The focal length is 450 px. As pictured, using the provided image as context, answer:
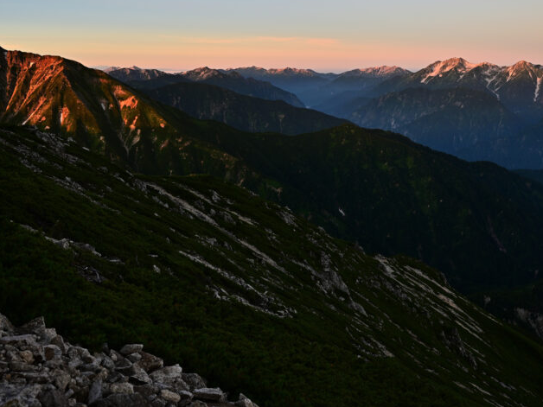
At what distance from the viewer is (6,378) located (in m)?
13.7

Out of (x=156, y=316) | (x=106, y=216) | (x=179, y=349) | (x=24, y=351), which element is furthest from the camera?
(x=106, y=216)

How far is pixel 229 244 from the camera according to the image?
67736 millimetres

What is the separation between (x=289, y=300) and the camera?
5443 centimetres

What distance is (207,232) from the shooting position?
221 ft

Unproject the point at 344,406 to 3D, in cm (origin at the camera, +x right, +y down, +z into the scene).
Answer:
(418, 1143, 2567)

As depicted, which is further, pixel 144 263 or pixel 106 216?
pixel 106 216

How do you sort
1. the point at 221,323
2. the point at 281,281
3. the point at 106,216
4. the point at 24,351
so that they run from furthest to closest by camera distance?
1. the point at 281,281
2. the point at 106,216
3. the point at 221,323
4. the point at 24,351

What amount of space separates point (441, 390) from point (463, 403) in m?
2.53

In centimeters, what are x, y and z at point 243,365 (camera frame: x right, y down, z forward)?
(-141, 855, 2451)

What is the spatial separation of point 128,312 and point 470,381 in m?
63.6

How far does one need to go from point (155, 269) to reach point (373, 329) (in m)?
40.8

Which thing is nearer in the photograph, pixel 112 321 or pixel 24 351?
pixel 24 351

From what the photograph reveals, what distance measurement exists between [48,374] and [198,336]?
1251 cm

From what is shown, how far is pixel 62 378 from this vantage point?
14226 mm

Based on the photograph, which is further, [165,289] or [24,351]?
[165,289]

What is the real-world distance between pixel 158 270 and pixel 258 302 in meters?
12.8

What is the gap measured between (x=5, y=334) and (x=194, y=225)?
5157cm

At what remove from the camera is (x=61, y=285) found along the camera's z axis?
24222 mm

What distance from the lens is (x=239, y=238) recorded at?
248 feet

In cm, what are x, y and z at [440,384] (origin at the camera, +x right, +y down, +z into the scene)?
(2029, 2172, 5336)

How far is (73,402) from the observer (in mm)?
13521

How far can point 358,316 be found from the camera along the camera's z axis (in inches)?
2723
